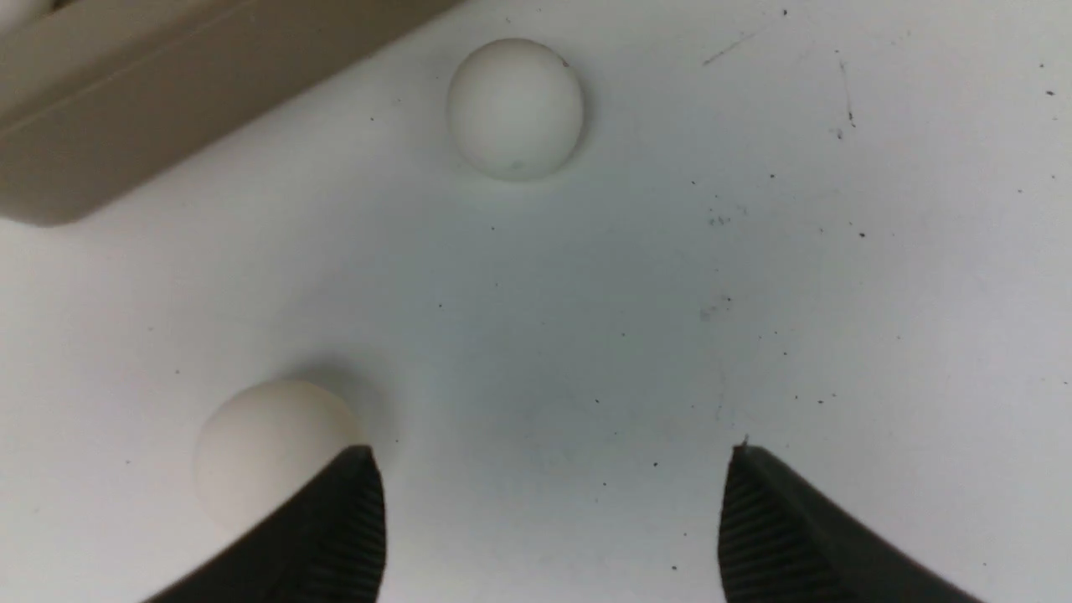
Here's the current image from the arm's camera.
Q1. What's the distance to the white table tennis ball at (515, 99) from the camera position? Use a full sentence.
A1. The camera depth at the white table tennis ball at (515, 99) is 0.208 m.

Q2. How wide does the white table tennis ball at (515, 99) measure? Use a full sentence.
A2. The white table tennis ball at (515, 99) measures 0.039 m across.

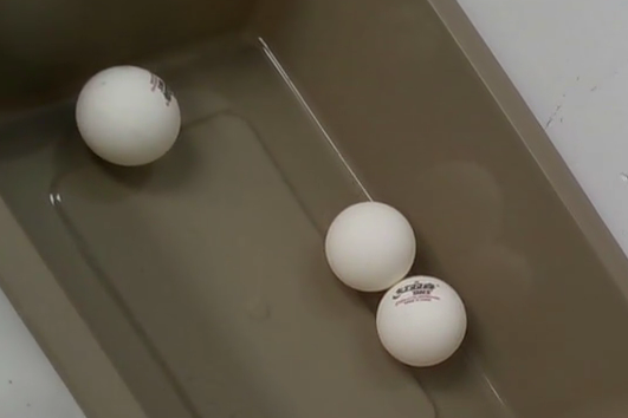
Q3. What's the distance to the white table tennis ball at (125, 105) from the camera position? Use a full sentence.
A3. The camera depth at the white table tennis ball at (125, 105) is 0.425 m.

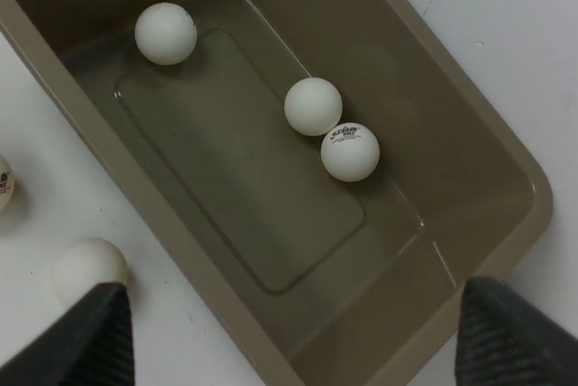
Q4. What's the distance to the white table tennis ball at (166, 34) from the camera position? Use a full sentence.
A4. The camera depth at the white table tennis ball at (166, 34) is 0.439 m.

